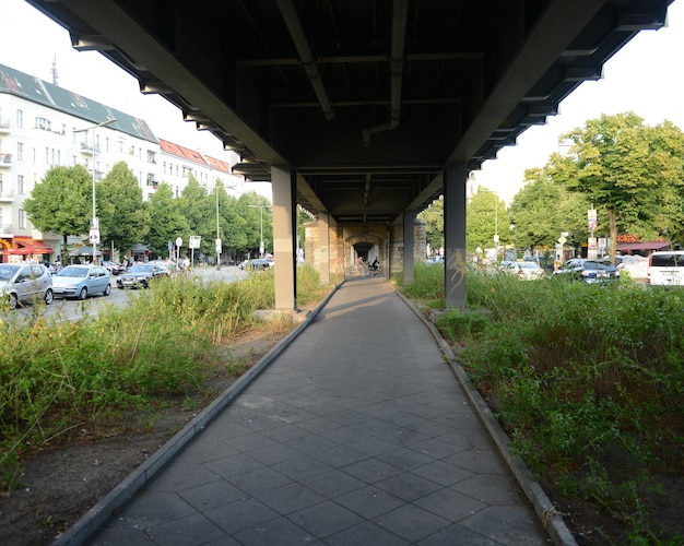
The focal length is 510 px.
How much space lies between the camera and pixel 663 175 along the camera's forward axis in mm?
29766

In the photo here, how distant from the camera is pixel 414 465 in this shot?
14.1ft

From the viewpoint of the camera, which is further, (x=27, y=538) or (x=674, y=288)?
(x=674, y=288)

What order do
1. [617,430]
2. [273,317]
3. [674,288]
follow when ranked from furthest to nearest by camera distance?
[273,317] → [674,288] → [617,430]

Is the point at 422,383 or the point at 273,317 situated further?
the point at 273,317

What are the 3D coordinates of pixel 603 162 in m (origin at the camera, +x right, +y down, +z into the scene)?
(15.60, -6.61, 30.67)

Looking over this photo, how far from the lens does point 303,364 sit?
8555 mm

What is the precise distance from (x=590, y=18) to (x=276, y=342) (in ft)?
24.4

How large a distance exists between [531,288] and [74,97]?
187 feet

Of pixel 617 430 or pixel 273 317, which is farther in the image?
pixel 273 317

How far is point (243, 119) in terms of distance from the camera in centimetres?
858

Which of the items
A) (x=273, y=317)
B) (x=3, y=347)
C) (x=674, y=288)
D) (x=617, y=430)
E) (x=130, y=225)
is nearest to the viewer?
(x=617, y=430)

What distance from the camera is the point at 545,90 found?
28.2ft

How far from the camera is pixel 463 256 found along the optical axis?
13.4 metres

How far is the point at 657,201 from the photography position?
30938 millimetres

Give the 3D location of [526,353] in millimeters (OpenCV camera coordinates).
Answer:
(2155, 940, 6023)

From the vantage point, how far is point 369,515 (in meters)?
3.44

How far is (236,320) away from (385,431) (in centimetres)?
675

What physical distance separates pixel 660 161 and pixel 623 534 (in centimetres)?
3197

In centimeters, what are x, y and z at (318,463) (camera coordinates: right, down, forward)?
(-20, 161, 434)

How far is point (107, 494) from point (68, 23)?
16.1 feet

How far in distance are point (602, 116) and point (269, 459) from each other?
33002mm

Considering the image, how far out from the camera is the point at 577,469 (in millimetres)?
3809
